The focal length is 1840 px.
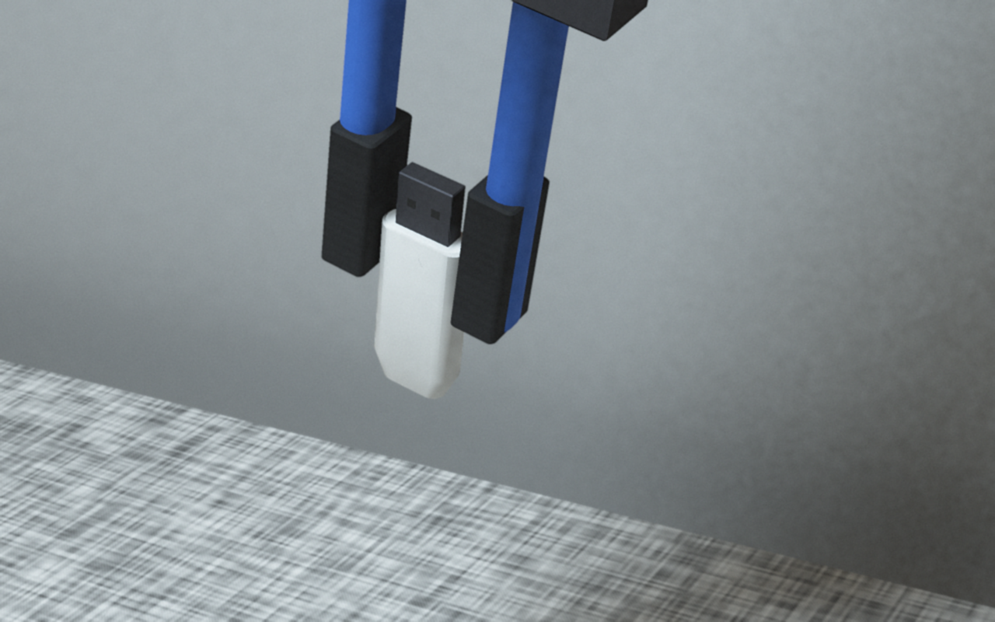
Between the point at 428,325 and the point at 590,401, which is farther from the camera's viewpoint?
the point at 590,401

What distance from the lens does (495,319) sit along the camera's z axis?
0.337 metres

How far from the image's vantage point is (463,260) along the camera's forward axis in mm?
333

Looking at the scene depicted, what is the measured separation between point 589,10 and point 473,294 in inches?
2.65

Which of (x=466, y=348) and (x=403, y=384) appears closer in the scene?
(x=403, y=384)

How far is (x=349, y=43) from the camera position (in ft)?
1.060

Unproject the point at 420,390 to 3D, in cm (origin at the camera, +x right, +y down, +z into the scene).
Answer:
(-1.5, 1.6, 36.5)

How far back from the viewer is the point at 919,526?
0.577 metres

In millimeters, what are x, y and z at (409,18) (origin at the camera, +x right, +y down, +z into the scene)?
(-29, -96, 605)

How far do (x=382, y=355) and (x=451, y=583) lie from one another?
188mm

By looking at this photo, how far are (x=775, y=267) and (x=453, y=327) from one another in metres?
0.238

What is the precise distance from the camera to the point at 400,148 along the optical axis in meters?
0.341

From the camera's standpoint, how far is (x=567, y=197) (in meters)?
0.599

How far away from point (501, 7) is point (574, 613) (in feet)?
0.636

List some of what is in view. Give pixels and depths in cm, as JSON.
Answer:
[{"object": "USB stick", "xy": [420, 283], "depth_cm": 34.7}]

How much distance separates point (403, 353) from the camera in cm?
36.0

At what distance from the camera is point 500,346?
637 millimetres
